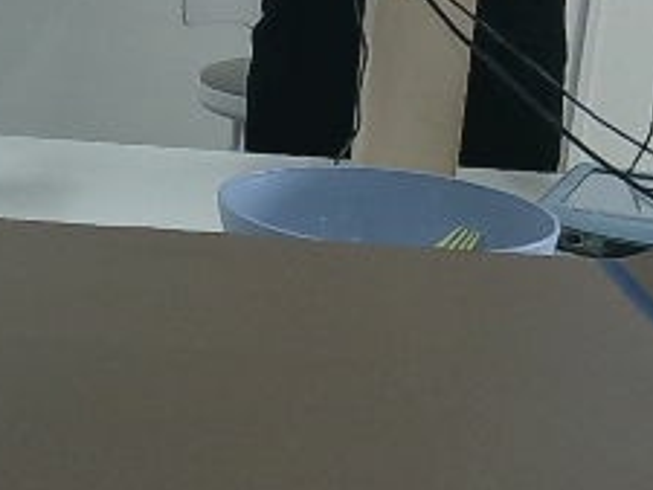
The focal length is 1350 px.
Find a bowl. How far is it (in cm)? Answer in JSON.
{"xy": [381, 207], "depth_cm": 85.5}
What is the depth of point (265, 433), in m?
0.444
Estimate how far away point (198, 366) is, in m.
0.496
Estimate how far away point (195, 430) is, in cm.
44.2
